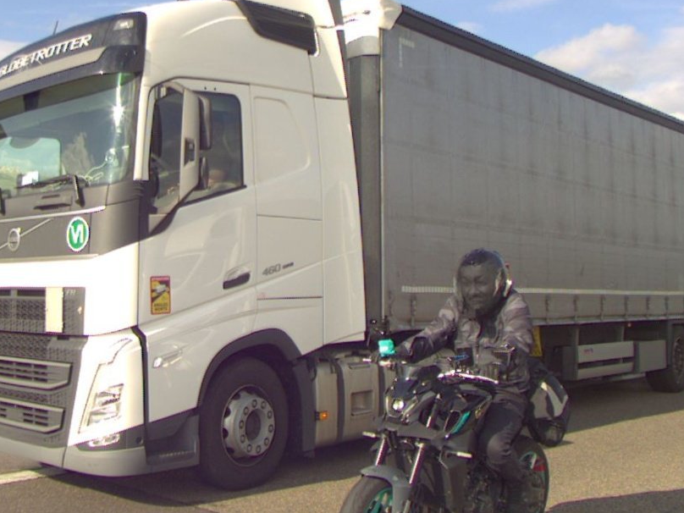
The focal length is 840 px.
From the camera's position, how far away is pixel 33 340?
592cm

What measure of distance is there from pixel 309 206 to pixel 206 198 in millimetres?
1169

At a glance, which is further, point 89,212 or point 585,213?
point 585,213

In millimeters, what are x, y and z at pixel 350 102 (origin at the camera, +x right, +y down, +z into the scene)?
(46, -1241, 7253)

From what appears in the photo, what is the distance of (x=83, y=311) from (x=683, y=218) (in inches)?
418

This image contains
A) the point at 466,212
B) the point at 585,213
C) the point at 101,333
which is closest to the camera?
the point at 101,333

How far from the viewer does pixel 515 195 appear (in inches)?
375

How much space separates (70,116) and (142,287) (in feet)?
8.81

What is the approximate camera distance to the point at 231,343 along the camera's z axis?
6.01 m

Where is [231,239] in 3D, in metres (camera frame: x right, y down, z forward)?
(-0.80, -0.12, 6.08)

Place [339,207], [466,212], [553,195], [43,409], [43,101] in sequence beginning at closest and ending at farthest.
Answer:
[43,409] < [43,101] < [339,207] < [466,212] < [553,195]

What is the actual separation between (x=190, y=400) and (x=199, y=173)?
4.95ft

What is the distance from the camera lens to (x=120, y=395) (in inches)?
216

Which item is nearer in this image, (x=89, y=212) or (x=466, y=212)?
(x=89, y=212)

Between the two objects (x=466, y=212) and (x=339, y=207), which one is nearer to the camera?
(x=339, y=207)

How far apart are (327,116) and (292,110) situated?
433 mm

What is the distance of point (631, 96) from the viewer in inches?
480

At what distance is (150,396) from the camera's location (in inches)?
216

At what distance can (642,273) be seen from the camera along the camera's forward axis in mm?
12322

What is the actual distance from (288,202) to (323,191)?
17.7 inches

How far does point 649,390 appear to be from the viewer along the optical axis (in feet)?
44.7

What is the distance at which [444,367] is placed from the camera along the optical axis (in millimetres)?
4503

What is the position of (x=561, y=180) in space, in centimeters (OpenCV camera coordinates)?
(242, -83, 1048)
